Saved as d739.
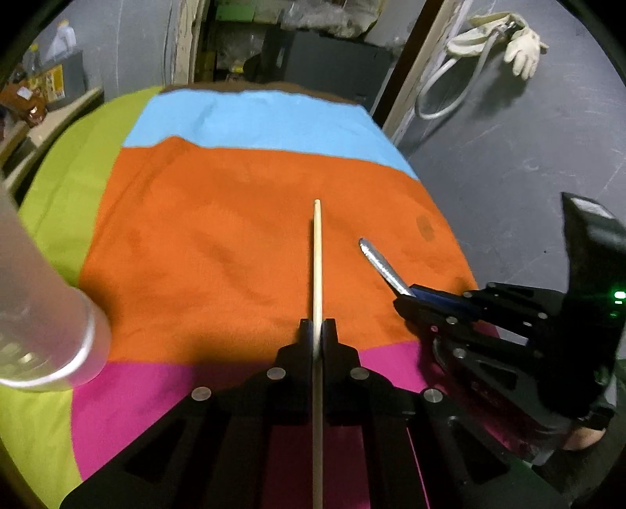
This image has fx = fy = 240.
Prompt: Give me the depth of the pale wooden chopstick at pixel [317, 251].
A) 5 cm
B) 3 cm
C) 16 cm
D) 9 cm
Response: C

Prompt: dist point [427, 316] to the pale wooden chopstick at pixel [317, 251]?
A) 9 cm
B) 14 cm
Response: A

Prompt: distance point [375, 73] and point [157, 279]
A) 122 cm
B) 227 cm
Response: A

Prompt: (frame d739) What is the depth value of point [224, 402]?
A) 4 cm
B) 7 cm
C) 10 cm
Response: B

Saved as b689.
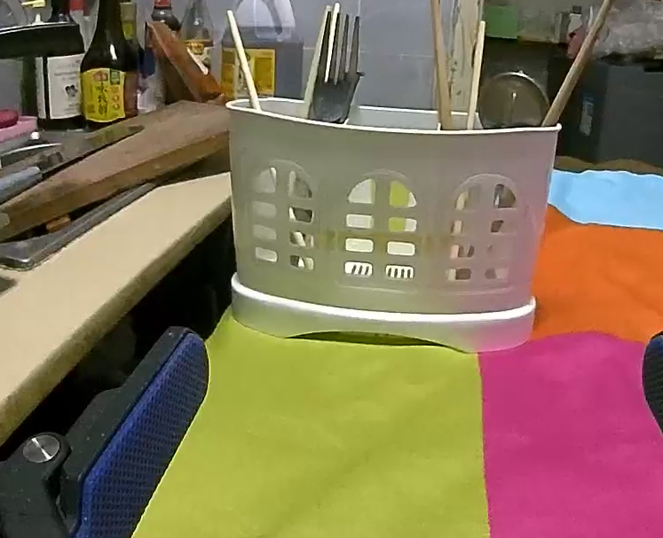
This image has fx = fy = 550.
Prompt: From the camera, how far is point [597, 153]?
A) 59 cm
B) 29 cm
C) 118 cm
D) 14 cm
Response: C

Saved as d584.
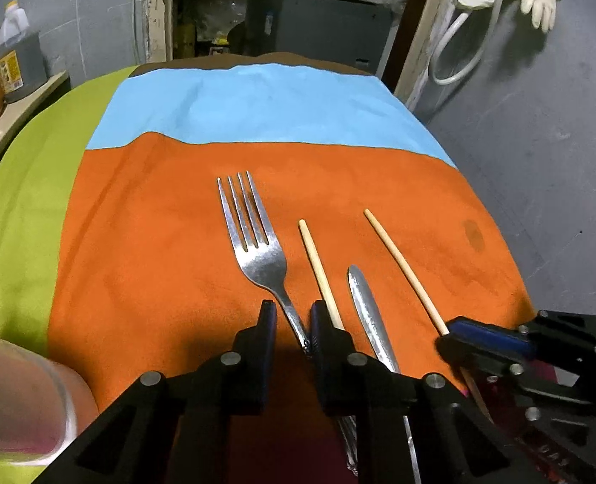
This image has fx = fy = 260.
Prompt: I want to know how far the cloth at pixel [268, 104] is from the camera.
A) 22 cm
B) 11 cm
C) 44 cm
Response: A

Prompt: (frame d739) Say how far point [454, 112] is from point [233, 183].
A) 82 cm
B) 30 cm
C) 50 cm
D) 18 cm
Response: A

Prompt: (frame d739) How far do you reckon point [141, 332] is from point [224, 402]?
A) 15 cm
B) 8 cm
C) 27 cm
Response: B

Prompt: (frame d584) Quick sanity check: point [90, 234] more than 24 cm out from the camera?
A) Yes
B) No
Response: B

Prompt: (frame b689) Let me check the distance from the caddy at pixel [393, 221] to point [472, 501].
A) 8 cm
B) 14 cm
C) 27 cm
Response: B

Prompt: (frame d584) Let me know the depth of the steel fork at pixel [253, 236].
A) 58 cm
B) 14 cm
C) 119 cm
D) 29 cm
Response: B

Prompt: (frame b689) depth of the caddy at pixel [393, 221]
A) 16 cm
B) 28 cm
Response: B

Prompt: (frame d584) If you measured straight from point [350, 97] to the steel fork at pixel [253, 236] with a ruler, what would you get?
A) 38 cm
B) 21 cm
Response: B

